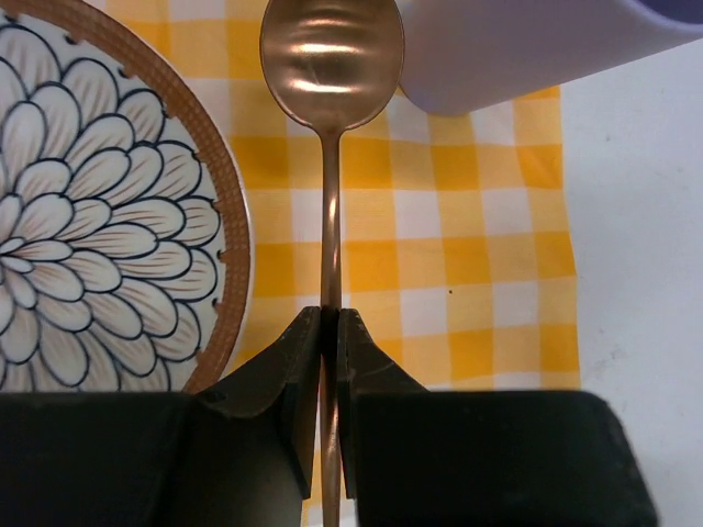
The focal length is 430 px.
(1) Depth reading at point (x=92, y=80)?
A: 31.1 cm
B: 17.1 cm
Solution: B: 17.1 cm
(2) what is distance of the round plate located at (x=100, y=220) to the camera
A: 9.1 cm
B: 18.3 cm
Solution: B: 18.3 cm
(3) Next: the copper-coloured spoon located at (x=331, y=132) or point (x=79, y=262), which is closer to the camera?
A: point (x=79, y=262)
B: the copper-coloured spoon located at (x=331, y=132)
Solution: B: the copper-coloured spoon located at (x=331, y=132)
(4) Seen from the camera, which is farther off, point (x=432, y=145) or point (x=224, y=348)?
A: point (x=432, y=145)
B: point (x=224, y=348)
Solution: A: point (x=432, y=145)
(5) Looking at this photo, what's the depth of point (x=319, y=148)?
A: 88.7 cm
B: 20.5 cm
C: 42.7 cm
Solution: B: 20.5 cm
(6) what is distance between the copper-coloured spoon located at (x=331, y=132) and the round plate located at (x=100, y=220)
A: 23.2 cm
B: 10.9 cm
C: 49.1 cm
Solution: B: 10.9 cm
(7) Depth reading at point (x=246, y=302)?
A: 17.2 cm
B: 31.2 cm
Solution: A: 17.2 cm
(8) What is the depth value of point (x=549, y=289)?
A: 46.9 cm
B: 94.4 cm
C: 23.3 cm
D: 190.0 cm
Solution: C: 23.3 cm
